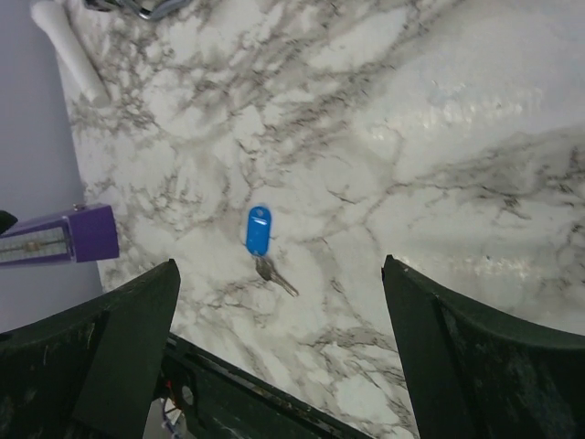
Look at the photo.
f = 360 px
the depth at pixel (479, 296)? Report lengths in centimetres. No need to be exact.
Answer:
20 cm
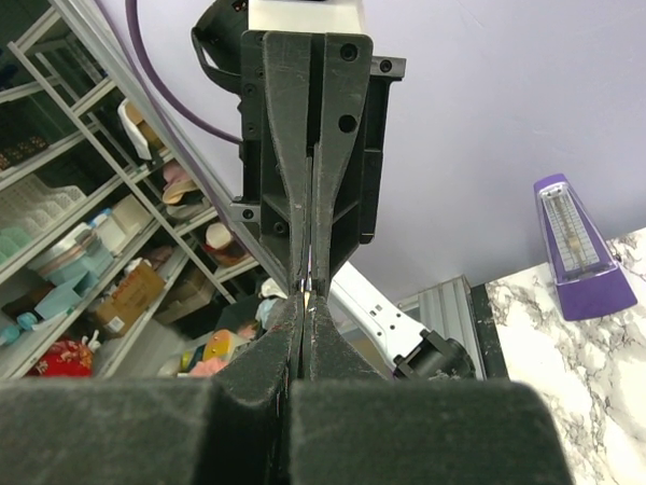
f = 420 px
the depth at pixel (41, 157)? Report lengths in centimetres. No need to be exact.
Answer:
223 cm
